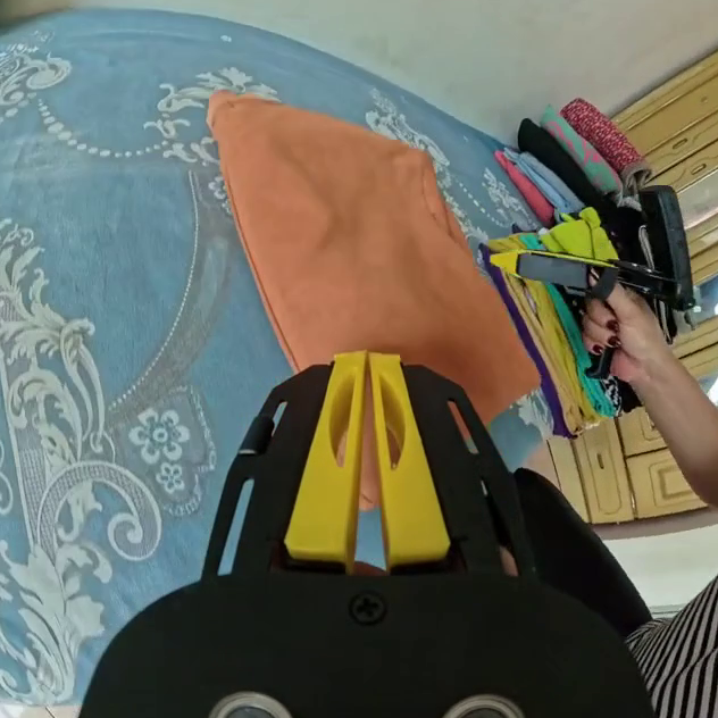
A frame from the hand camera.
(1) Where along the depth axis is the surface at <206, 248>, counting from the camera in centimetres?
Solution: 25.5
(2) What's the z-distance of the surface at <232, 168> from the camera in centimetres?
Solution: 24.7
(3) Which of these is closer to the viewer: the surface at <180, 307> or the surface at <114, 525>?
Solution: surface at <114, 525>
(4) Compare the surface at <266, 286> with the surface at <207, 503>: which one is closer to the camera?
Solution: surface at <207, 503>
(5) What depth does the camera see the surface at <130, 315> at in centimetres?
Solution: 20.2
